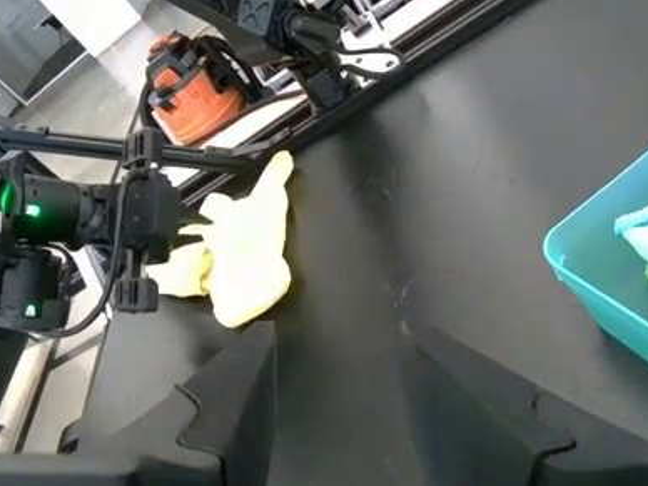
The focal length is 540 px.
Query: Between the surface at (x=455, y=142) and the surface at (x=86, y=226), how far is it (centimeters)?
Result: 34 centimeters or so.
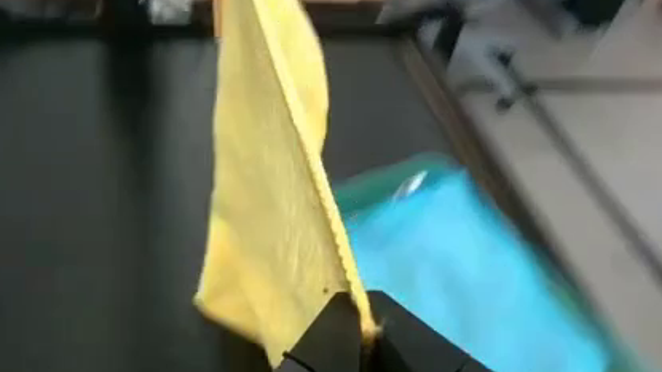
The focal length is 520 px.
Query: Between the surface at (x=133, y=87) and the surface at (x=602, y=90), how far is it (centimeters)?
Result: 236 centimeters or so.
